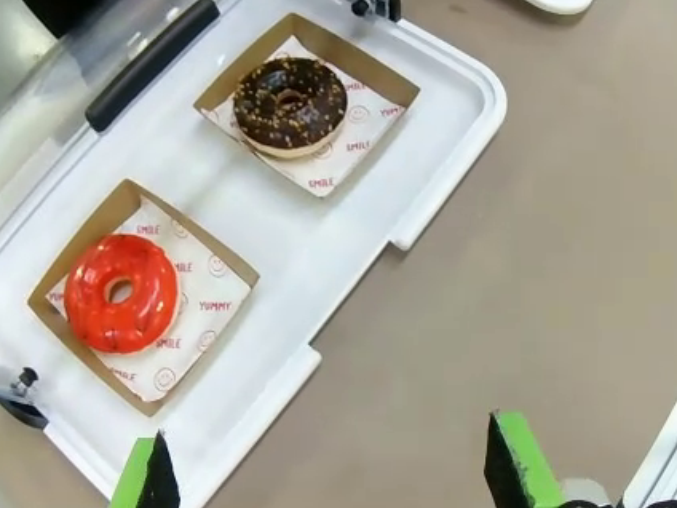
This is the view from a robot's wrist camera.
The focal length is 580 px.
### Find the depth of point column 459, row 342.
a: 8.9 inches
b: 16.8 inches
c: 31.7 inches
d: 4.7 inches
b

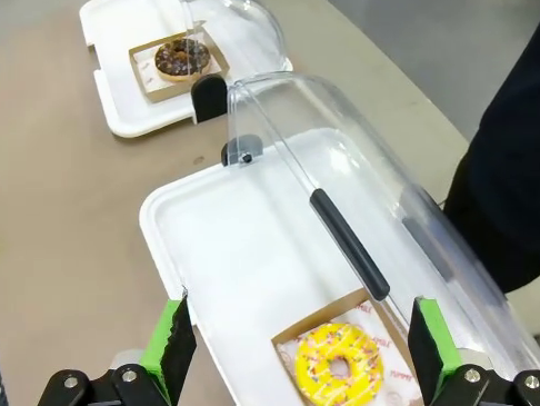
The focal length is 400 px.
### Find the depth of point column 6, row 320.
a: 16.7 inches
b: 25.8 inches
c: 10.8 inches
a

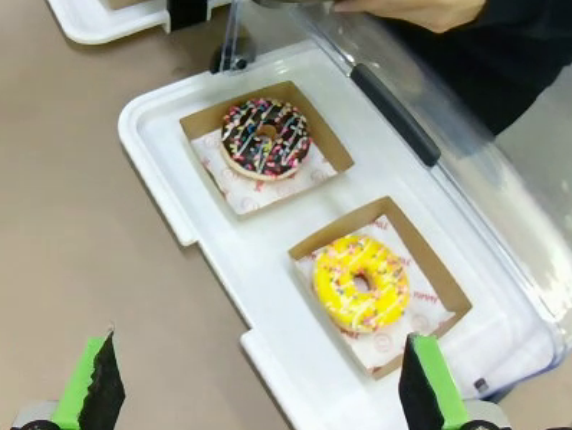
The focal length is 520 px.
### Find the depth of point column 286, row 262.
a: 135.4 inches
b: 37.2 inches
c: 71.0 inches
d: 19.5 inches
d

